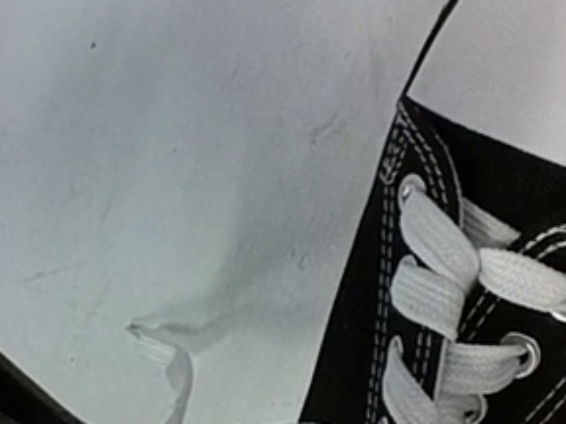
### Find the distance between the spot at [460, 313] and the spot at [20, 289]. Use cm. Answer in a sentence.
The spot at [460, 313] and the spot at [20, 289] are 27.3 centimeters apart.

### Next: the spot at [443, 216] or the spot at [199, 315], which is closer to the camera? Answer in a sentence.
For the spot at [443, 216] versus the spot at [199, 315], closer to the camera is the spot at [443, 216].

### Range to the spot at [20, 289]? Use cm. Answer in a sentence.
From the viewpoint of this photo, the spot at [20, 289] is 33.5 centimeters away.

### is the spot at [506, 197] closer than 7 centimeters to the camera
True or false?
false

